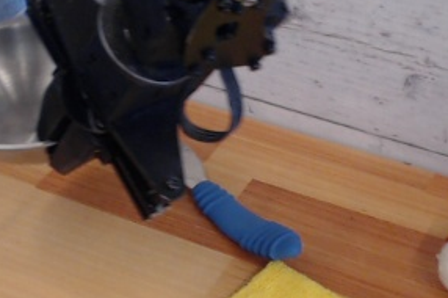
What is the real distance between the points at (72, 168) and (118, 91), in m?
0.07
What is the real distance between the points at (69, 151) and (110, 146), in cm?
2.6
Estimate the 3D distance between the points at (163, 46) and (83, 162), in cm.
9.4
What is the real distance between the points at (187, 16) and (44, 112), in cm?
12.2
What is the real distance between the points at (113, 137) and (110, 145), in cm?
0.3
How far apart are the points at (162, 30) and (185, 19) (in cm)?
1.0
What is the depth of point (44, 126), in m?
0.41
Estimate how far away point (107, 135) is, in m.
0.39
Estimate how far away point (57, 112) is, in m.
0.40
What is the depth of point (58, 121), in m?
0.41
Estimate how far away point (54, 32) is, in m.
0.39
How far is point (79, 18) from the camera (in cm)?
37.8
